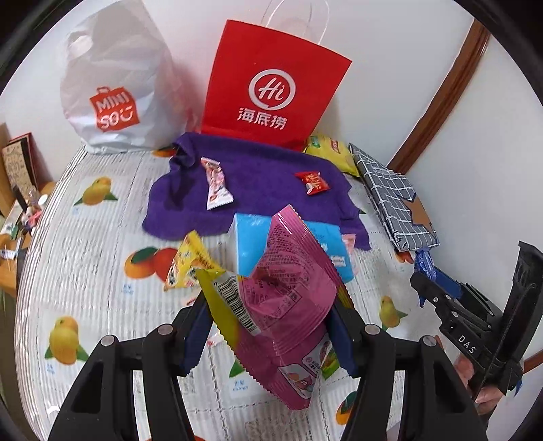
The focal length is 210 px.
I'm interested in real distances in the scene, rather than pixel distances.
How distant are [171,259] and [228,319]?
18.7cm

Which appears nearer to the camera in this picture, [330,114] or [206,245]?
[206,245]

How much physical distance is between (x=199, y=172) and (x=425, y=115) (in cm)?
75.0

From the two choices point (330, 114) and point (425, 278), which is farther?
point (330, 114)

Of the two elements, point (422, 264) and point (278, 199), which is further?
point (278, 199)

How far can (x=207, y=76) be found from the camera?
0.345 m

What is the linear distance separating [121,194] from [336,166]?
476mm

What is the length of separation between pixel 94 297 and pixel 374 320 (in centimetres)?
40.7

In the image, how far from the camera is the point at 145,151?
338 millimetres

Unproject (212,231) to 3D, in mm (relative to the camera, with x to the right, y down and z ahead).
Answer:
(-75, -6, 276)

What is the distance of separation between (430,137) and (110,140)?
3.007ft

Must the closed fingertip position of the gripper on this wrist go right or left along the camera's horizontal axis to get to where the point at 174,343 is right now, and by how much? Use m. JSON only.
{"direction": "left", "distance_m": 0.035}

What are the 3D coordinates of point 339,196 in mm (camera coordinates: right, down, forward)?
(143, -79, 397)

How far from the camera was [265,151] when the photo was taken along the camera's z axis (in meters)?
0.409

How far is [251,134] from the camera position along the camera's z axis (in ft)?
1.271

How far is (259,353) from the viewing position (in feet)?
0.307

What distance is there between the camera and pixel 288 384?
93 mm

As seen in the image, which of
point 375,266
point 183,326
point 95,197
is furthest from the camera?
point 375,266

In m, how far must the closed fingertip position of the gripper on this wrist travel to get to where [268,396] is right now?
0.157

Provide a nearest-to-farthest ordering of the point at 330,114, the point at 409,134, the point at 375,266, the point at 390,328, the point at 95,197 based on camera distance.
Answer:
the point at 95,197 < the point at 390,328 < the point at 375,266 < the point at 330,114 < the point at 409,134

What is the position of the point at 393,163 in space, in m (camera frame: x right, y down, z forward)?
(0.479, -0.276, 0.661)

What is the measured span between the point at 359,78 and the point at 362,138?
0.211m

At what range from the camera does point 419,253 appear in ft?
0.580

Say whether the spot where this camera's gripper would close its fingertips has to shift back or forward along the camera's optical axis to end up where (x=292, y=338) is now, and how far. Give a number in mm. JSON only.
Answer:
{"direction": "back", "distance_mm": 42}

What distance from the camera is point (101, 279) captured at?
19.7 centimetres

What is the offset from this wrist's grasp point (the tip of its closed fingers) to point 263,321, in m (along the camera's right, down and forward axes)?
(-0.002, 0.006, -0.038)

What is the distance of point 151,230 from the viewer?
252 mm
